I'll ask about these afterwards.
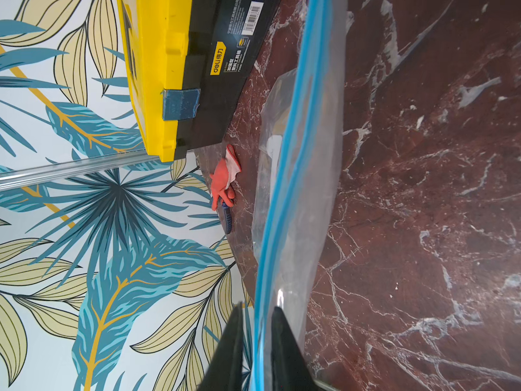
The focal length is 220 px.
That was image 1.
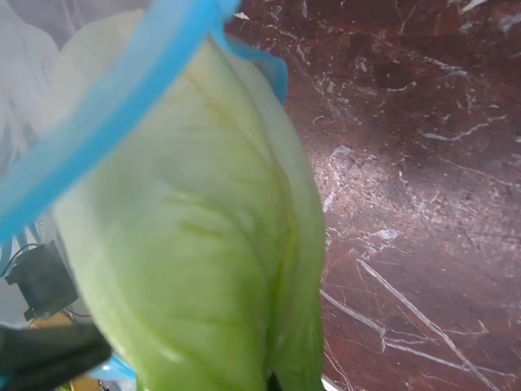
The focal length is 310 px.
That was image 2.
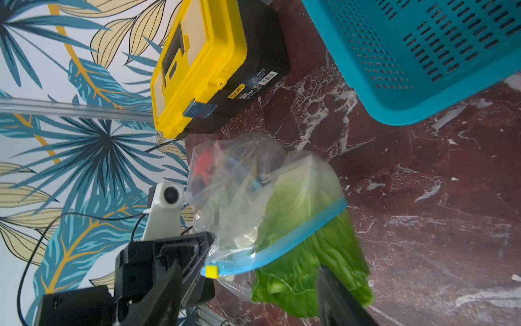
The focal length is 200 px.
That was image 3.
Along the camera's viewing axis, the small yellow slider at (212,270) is 17.8 cm out.
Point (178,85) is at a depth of 39.4 cm.
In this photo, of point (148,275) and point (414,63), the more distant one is point (414,63).
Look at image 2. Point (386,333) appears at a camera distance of 28.0 cm.
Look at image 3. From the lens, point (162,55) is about 45.4 cm away.
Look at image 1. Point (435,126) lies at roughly 19.6 cm from the camera.
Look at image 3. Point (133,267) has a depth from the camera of 19.7 cm.
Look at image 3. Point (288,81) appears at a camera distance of 41.6 cm.
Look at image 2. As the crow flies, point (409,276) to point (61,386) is 22.7 cm.
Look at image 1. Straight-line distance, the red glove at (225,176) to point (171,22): 34.1 cm.
